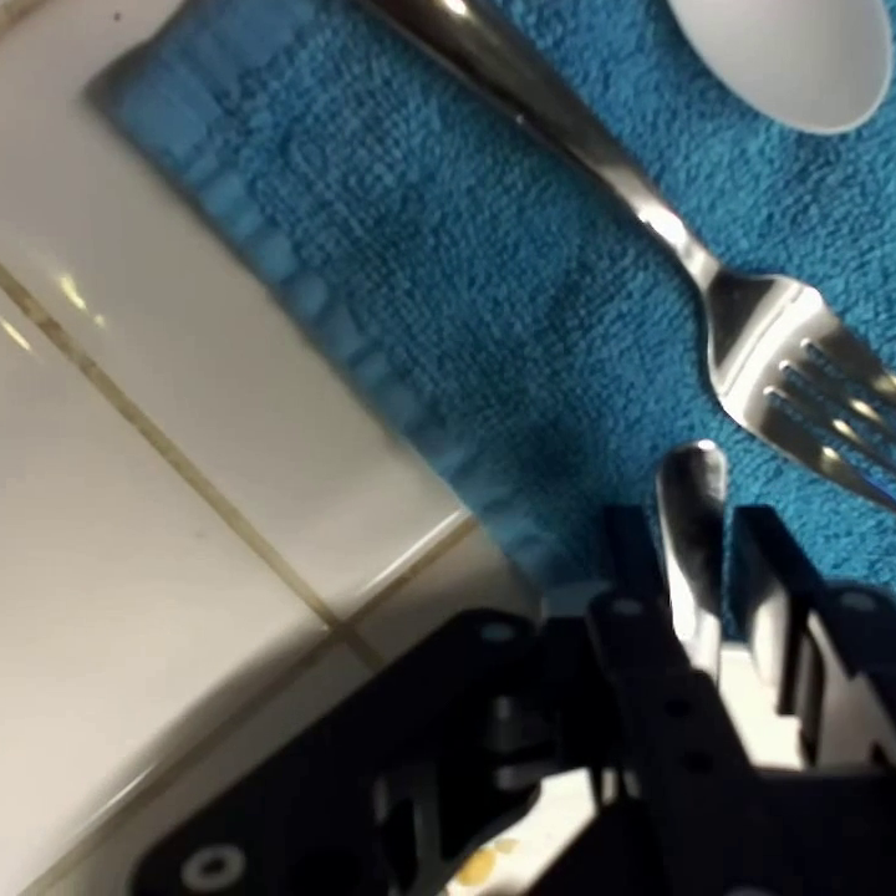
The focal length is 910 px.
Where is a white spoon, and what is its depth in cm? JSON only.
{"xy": [798, 54], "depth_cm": 16.6}
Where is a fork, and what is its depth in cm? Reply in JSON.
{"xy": [798, 375], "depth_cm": 18.3}
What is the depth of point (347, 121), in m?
0.151
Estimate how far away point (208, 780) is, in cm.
17.1
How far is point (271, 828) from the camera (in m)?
0.087
